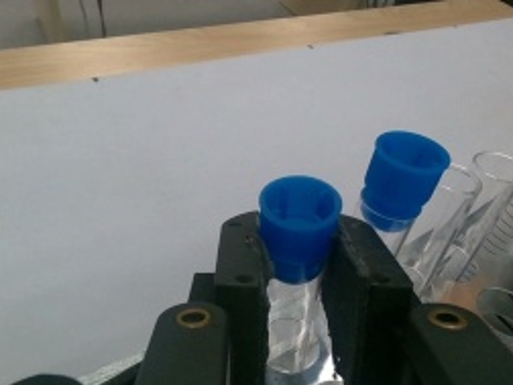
How broad is the blue cap seen at column 408, row 166 (millimeters)?
Something like 13 millimetres.
Depth estimate for the blue cap seen at column 408, row 166, please. (in millimeters)
I'd say 79 millimetres.
Give an estimate of the overall length of the blue cap seen at column 408, row 166. (in millimeters)
Approximately 19 millimetres.
